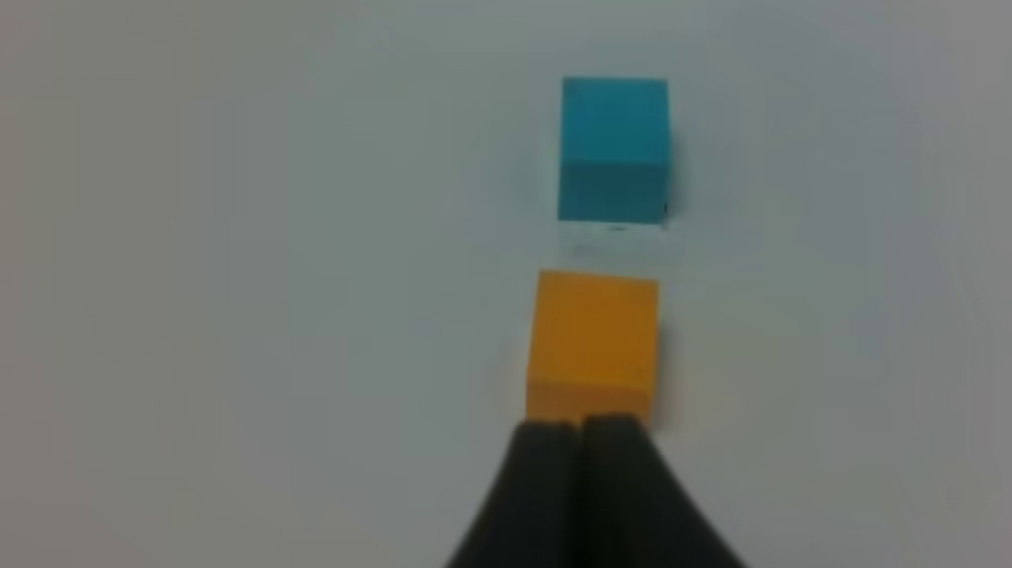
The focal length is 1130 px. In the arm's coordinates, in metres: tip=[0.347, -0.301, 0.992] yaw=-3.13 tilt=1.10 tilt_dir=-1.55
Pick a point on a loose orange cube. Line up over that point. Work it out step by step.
Loose orange cube: at (593, 344)
Where the gripper would land: below the image
Offset right in the image: about 0.023 m
Offset up in the image: about 0.141 m
Image right, in the arm's axes = (cos(yaw), sin(yaw)) = (cos(-3.13), sin(-3.13)) = (-1.000, -0.012)
Image up, in the arm's axes = (-sin(yaw), cos(yaw)) = (0.012, -1.000)
Move = offset right * image right + offset up * image up = 0.023 * (-1.000, -0.012) + 0.141 * (0.012, -1.000) = (-0.021, -0.141) m
New position = tip + move = (0.347, -0.301) + (-0.021, -0.141) = (0.326, -0.442) m
Distance to move = sqrt((-0.021)^2 + (-0.141)^2) = 0.143 m
Lined up to begin with (within 0.02 m)? 0.143 >= 0.02, so no
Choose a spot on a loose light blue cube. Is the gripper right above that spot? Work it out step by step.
Loose light blue cube: at (613, 147)
Where the gripper would land: below the image
Offset right in the image: about 0.034 m
Offset up in the image: about 0.220 m
Image right, in the arm's axes = (cos(yaw), sin(yaw)) = (cos(-3.13), sin(-3.13)) = (-1.000, -0.012)
Image up, in the arm's axes = (-sin(yaw), cos(yaw)) = (0.012, -1.000)
Move = offset right * image right + offset up * image up = 0.034 * (-1.000, -0.012) + 0.220 * (0.012, -1.000) = (-0.031, -0.220) m
New position = tip + move = (0.347, -0.301) + (-0.031, -0.220) = (0.316, -0.521) m
Distance to move = sqrt((-0.031)^2 + (-0.220)^2) = 0.222 m
Lined up (within 0.02 m)? 0.222 >= 0.02, so no
